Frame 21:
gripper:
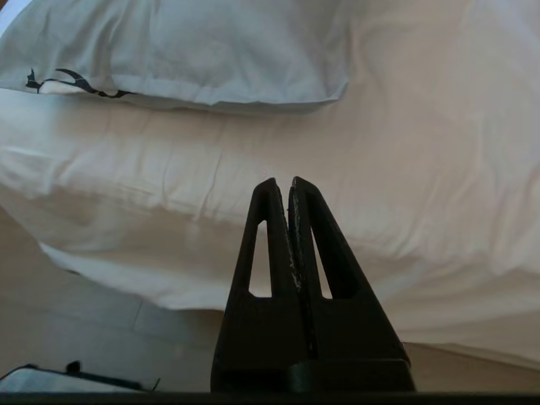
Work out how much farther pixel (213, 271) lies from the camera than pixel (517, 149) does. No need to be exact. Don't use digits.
fourteen centimetres
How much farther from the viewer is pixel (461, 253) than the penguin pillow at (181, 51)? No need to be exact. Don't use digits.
six centimetres
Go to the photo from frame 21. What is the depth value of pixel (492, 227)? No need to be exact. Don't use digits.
thirty-five centimetres
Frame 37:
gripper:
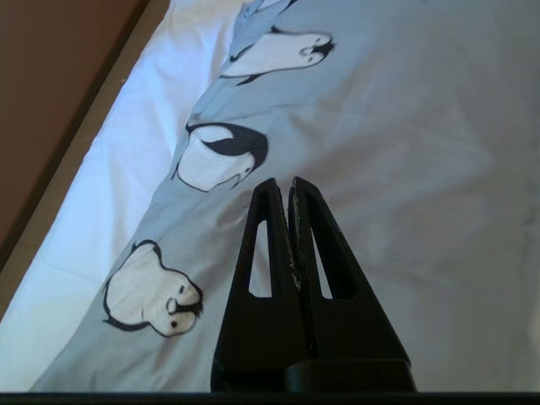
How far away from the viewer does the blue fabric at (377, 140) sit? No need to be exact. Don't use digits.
twenty-five centimetres
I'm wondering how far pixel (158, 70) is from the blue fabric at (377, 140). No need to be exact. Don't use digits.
forty-four centimetres
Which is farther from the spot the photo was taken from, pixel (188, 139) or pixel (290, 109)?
pixel (188, 139)
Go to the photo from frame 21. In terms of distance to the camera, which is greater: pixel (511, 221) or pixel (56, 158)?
pixel (56, 158)
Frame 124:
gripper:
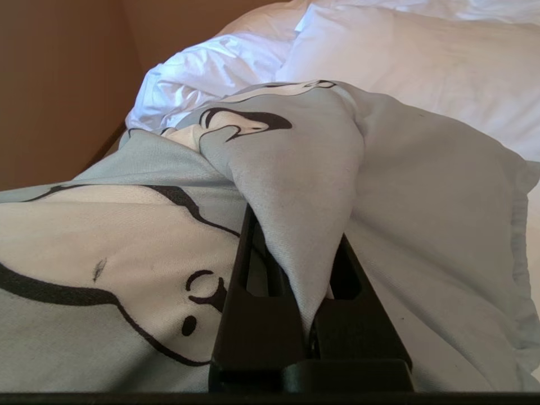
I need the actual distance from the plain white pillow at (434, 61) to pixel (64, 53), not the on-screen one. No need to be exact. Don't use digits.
one hundred sixty-one centimetres
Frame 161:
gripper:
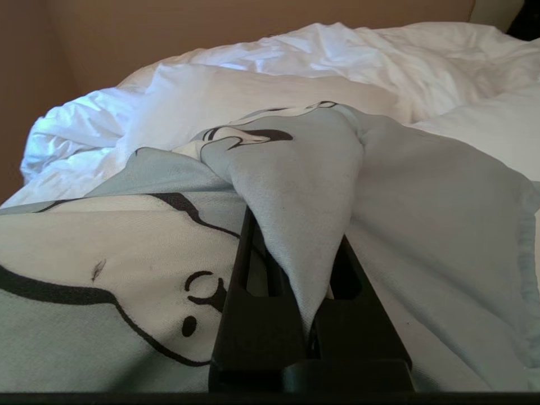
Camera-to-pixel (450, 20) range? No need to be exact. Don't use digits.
two hundred two centimetres
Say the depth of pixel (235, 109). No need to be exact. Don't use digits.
eighty-seven centimetres
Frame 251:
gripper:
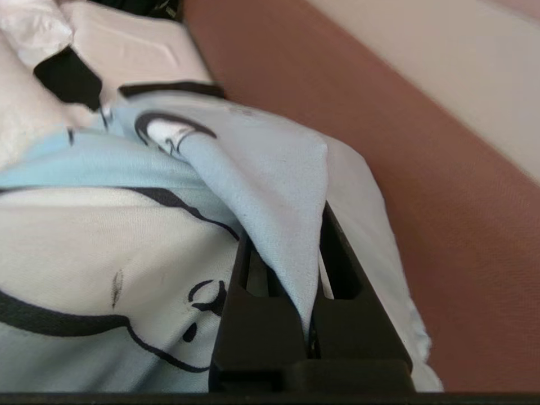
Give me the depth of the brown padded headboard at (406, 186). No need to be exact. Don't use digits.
forty-six centimetres
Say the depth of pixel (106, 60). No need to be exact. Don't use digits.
ninety-nine centimetres
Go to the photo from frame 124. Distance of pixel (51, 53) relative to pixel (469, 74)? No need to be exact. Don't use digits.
one hundred sixty-four centimetres
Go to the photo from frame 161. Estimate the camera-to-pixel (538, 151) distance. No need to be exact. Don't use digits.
sixty centimetres
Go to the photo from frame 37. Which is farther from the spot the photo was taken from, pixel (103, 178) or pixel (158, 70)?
pixel (158, 70)
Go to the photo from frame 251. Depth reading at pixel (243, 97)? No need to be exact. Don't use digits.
eighty-seven centimetres
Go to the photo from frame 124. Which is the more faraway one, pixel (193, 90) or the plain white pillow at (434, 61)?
pixel (193, 90)
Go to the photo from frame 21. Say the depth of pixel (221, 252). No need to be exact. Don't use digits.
forty-five centimetres
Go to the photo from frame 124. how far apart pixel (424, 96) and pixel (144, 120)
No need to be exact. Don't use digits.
seventy-eight centimetres
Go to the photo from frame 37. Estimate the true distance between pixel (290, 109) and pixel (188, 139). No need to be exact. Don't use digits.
eleven centimetres
